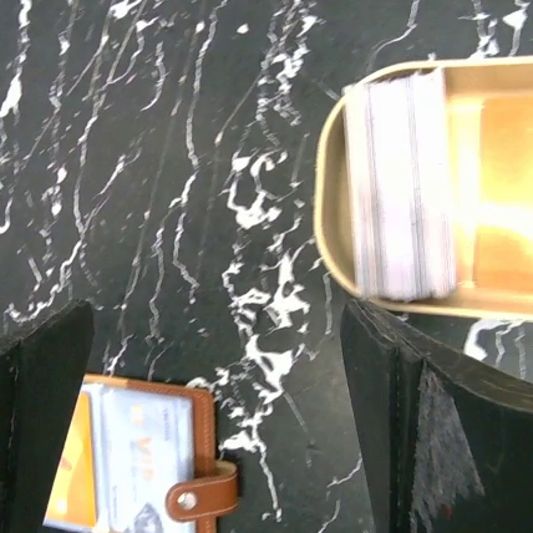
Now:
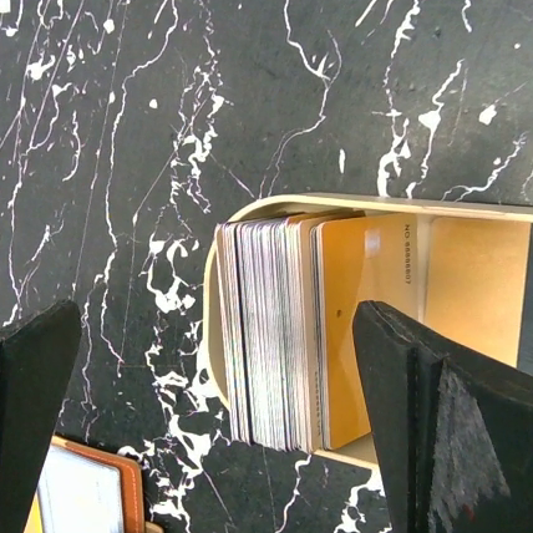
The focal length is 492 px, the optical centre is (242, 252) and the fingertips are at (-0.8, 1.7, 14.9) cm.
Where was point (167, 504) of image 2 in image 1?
[240, 437]
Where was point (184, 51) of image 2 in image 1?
out of view
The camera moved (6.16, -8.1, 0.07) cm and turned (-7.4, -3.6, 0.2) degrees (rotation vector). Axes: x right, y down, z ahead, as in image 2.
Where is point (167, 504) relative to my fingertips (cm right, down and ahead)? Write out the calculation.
In image 1: (240, 437)
Lens distortion: small
With the camera's turn undone = (240, 437) rotated by (7.4, 3.6, -0.2) degrees = (271, 368)
Shift in y = 368 − 504 = -136 px
Pixels from centre = 368 − 252 = 116 px
Depth = (focal length × move down − pixels from centre × move ahead) ÷ shift = (492 × (-8.1) − 116 × 0.07) ÷ (-136) = (-3985.2 − 8.12) ÷ (-136) = -3993.32 ÷ (-136) = 29.4 cm
Right of the camera = (x − centre x) × depth ÷ focal length = (167 − 242) × 29.4 ÷ 492 = -4.5 cm
Down from the camera = (y − centre y) × depth ÷ focal length = (504 − 252) × 29.4 ÷ 492 = 15.1 cm
Offset = (right, down, depth) − fingertips = (-4.5, 15.1, 29.4) − (-0.8, 1.7, 14.9) = (-3.7, 13.4, 14.5) cm
If I closed now, would that point be between the fingertips? no
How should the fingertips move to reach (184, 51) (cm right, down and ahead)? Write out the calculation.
In image 1: out of view, so can't triangulate
Estimated depth ≈ 23.9 cm
Right of the camera = (x − centre x) × depth ÷ focal length = (184 − 242) × 23.9 ÷ 492 = -2.8 cm
Down from the camera = (y − centre y) × depth ÷ focal length = (51 − 252) × 23.9 ÷ 492 = -9.8 cm
Offset = (right, down, depth) − fingertips = (-2.8, -9.8, 23.9) − (-0.8, 1.7, 14.9) = (-2.0, -11.5, 9.0) cm
If I closed now, would that point be between the fingertips? no
